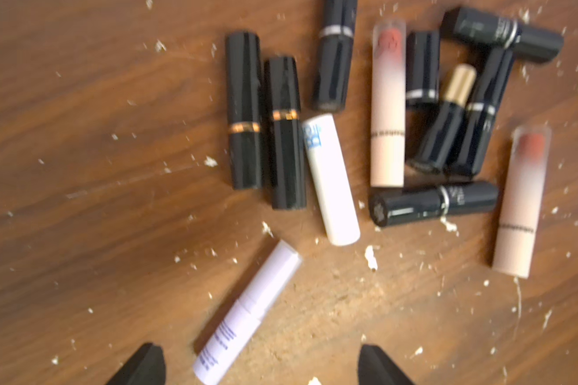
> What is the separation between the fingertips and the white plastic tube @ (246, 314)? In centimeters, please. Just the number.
7.0
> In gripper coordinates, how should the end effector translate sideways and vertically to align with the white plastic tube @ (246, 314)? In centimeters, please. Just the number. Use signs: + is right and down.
[-0.6, 4.6]
